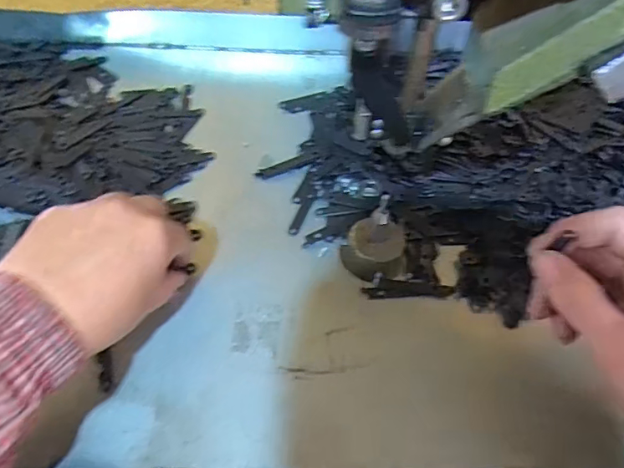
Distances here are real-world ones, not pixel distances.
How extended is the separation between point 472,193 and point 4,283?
0.32 meters

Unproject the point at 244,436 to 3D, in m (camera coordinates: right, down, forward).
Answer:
(-0.039, 0.118, 0.295)

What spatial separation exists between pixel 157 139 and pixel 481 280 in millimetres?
283

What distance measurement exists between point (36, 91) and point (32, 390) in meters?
0.32

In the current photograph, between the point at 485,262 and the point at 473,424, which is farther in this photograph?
the point at 485,262

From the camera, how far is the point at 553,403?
31.3cm

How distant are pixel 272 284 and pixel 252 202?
0.255ft

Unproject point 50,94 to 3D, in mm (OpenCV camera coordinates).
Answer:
(-231, -124, 450)

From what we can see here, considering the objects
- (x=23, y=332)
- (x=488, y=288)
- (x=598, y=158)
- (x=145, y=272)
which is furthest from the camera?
(x=598, y=158)

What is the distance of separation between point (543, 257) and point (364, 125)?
11.6 cm

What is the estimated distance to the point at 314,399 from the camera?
31.2cm

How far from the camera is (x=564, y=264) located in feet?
0.84

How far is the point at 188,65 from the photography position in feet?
1.65

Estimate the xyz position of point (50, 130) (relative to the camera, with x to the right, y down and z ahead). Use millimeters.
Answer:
(-213, -84, 415)

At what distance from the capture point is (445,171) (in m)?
0.41

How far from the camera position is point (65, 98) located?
0.45 m

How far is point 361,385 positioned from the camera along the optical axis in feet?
1.05

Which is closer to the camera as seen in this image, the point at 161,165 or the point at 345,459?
the point at 345,459

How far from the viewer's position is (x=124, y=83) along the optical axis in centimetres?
47.8

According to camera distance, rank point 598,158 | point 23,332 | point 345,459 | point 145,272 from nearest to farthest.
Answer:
1. point 23,332
2. point 145,272
3. point 345,459
4. point 598,158

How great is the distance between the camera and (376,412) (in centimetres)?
31.4

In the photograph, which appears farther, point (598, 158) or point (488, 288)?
point (598, 158)

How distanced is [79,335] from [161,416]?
0.09 metres
